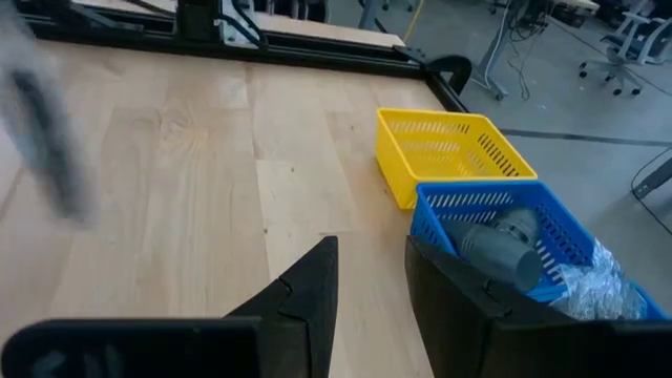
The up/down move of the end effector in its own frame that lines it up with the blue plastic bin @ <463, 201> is 2.6 inches down.
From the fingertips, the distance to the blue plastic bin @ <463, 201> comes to 9.5 inches.
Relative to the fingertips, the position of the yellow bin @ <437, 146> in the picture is higher.
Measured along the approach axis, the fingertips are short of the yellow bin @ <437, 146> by 12.6 inches.
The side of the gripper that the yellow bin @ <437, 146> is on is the right.
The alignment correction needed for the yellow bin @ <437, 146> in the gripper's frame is 4.5 inches right and 1.6 inches down.
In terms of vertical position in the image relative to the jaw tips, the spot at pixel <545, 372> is further down.
